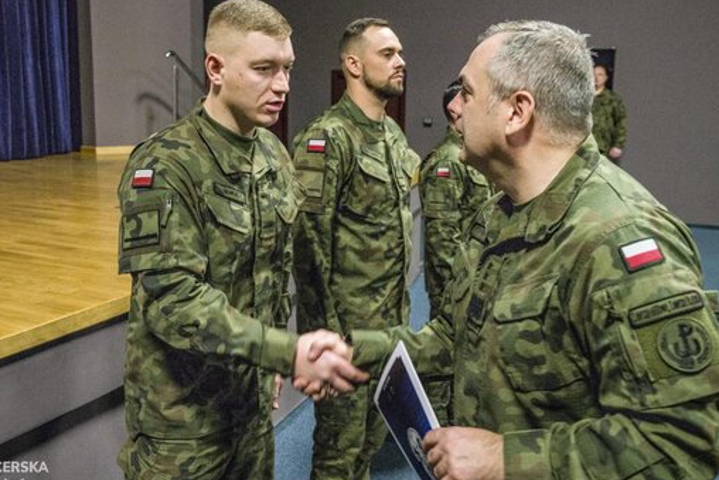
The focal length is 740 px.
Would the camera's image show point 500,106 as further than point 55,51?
No

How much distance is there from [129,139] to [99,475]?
505 centimetres

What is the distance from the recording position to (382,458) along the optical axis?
3.00 metres

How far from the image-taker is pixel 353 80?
2.52 m

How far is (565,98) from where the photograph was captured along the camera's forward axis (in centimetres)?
112

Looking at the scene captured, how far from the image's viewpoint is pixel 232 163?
5.19ft

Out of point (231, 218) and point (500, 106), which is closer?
point (500, 106)

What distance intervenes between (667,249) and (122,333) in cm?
165

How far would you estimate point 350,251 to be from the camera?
238 centimetres

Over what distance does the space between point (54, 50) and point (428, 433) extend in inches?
244

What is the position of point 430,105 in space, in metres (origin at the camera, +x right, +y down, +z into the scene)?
(0.81, -1.52, 8.41)

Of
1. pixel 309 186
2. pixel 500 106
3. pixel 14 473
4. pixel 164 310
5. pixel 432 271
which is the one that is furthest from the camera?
pixel 432 271

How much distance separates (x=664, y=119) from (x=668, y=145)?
259 millimetres

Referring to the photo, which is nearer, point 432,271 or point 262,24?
point 262,24

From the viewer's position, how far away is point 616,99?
6907 mm

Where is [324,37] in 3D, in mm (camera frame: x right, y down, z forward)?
(-416, -2419, 8804)

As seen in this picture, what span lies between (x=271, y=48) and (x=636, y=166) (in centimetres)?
687

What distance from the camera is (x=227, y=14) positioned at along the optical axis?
161cm

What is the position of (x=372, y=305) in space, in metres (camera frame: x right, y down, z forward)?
(0.04, 0.21, 2.40)

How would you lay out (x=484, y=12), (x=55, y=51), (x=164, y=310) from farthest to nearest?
(x=484, y=12), (x=55, y=51), (x=164, y=310)

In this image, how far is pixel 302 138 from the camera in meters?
2.39

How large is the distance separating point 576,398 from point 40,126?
6.17 metres

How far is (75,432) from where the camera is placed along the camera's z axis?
2.02 m
